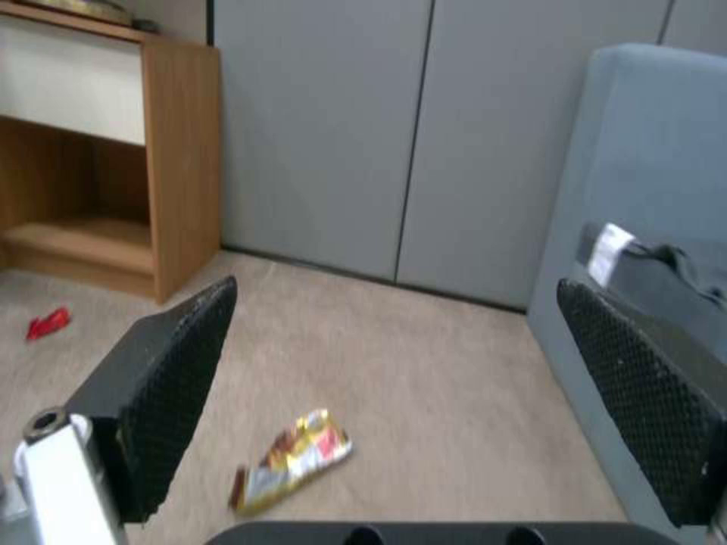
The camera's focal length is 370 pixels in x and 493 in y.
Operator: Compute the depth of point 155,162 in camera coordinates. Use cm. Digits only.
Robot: 77.3
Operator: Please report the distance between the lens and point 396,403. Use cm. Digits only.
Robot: 73.6
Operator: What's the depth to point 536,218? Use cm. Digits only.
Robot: 106.2
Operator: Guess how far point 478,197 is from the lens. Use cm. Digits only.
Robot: 106.2
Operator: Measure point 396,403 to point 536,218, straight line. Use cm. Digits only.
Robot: 62.6
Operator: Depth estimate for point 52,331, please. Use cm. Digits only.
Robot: 74.5
